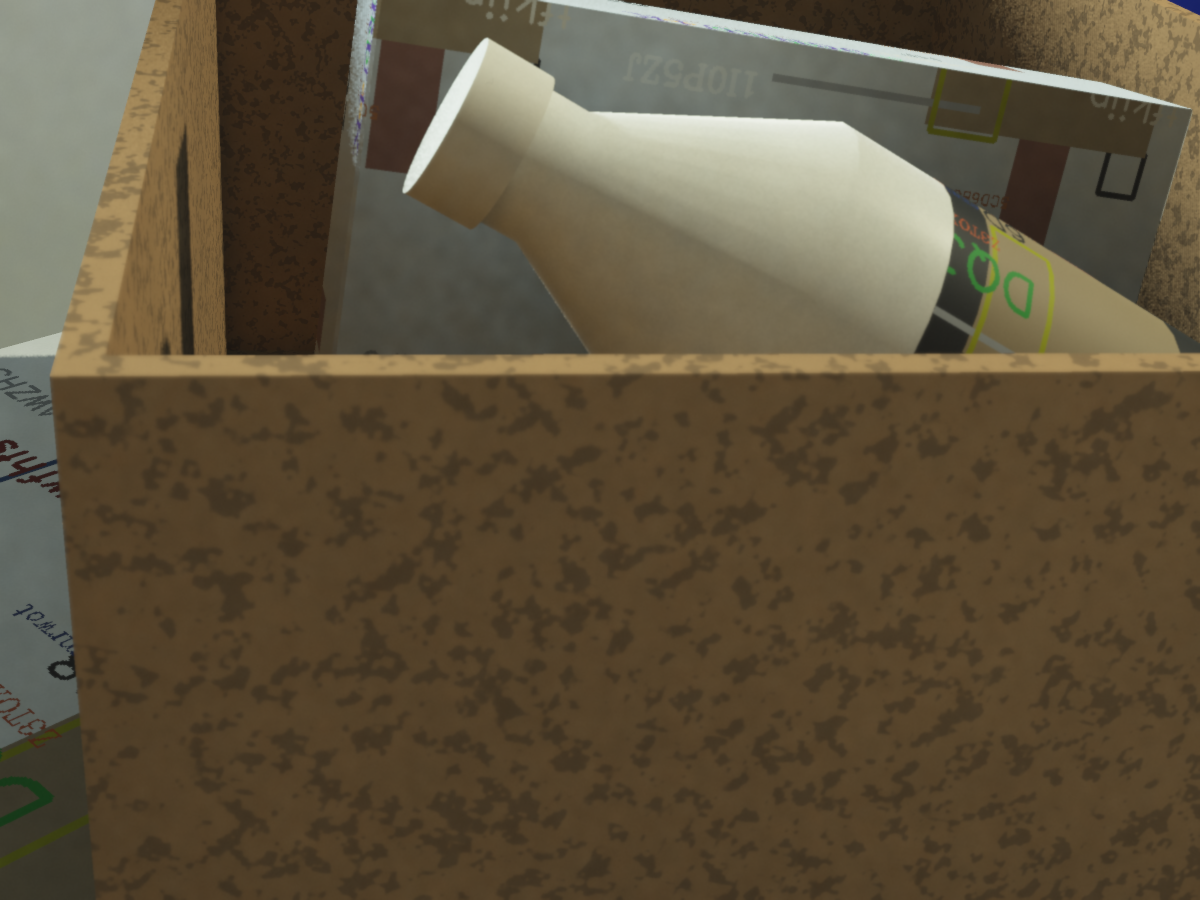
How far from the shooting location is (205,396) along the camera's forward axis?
183 millimetres

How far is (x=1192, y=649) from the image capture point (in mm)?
229

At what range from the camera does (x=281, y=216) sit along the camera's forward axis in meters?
0.562

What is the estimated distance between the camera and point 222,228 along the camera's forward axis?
1.826 feet

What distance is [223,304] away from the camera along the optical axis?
556 millimetres

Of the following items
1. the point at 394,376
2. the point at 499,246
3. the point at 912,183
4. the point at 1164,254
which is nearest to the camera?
the point at 394,376

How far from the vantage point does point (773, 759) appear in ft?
0.736

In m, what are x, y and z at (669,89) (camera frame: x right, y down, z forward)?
(0.014, -0.074, 0.331)

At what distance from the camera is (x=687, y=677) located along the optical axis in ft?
0.705

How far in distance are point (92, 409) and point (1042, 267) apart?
0.172 meters

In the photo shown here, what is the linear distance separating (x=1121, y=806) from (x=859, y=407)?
85mm

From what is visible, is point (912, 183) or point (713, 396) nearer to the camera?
point (713, 396)

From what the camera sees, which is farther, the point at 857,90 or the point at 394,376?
the point at 857,90

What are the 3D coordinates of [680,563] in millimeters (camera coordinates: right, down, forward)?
(10, 15, 206)

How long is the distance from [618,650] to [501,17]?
15.7 centimetres

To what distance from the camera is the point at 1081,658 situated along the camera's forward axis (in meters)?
0.226

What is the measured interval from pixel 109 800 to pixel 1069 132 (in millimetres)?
251

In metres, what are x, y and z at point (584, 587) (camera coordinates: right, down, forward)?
(-0.002, 0.018, 0.205)

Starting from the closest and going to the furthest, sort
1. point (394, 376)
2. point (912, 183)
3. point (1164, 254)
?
point (394, 376), point (912, 183), point (1164, 254)

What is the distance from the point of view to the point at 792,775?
226 mm

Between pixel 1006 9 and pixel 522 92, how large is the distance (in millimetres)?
298

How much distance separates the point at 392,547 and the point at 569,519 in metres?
0.022

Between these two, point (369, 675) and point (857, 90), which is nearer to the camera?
point (369, 675)
